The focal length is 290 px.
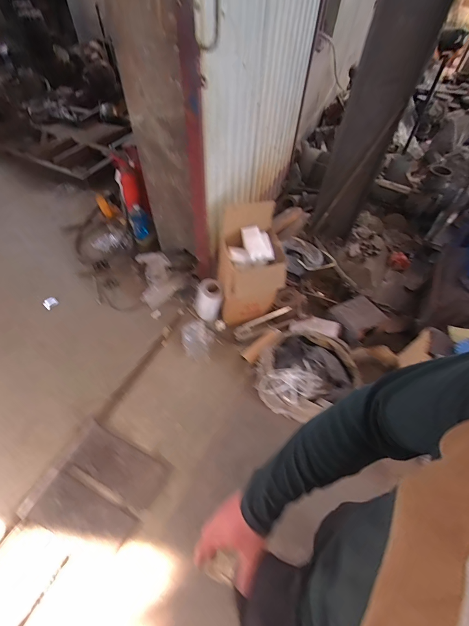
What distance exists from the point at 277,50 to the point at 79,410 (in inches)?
82.18

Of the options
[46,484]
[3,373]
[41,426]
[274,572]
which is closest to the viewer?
[274,572]

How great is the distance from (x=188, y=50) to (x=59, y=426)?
161.7 cm

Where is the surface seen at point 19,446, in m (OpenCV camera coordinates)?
(-0.967, 0.600, 1.312)

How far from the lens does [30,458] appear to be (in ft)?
4.212

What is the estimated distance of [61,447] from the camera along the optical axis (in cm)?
130.9

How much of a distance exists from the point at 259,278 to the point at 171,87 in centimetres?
90.8

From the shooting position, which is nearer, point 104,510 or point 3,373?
point 104,510

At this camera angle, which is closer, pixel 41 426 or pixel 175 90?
pixel 175 90

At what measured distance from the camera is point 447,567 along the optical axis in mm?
217

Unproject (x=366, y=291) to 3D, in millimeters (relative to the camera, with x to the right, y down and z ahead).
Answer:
(907, -147, 2008)

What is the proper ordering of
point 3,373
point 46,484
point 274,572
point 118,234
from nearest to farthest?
point 274,572, point 46,484, point 3,373, point 118,234

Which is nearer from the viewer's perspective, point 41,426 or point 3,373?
point 41,426

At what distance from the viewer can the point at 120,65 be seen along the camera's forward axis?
1.218 m

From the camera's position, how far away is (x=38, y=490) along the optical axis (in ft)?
3.931

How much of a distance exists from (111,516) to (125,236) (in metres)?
1.616

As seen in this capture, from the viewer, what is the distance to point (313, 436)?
1.480 ft

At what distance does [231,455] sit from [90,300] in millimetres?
1244

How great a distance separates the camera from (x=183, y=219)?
1715 mm

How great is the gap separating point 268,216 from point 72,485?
1.554 metres

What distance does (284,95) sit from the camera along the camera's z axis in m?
1.808

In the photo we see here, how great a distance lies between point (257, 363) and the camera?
5.274ft

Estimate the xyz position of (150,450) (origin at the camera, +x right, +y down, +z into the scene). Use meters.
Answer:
(-0.388, 0.636, 1.356)
